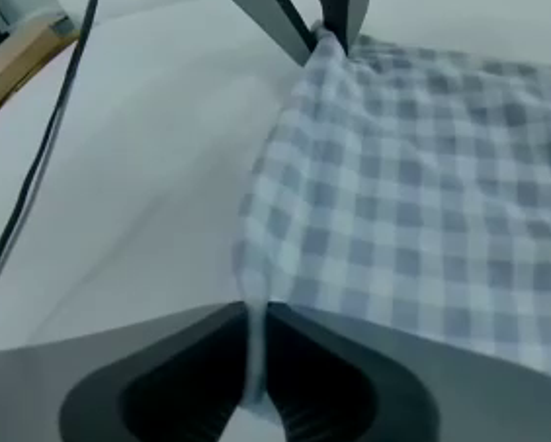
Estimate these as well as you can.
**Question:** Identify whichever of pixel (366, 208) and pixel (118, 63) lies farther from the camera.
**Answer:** Pixel (118, 63) is more distant.

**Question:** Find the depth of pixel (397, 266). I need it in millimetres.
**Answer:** Maybe 137 millimeters.

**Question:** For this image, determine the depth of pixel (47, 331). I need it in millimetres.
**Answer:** Maybe 159 millimeters.

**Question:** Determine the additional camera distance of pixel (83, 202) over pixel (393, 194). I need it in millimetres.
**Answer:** Pixel (83, 202) is farther by 62 millimeters.

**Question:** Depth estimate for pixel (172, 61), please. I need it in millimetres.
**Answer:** The depth is 296 millimeters.

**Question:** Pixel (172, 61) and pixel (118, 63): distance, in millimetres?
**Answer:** About 110 millimeters, straight-line.

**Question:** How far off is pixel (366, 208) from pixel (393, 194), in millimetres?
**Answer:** 16 millimeters

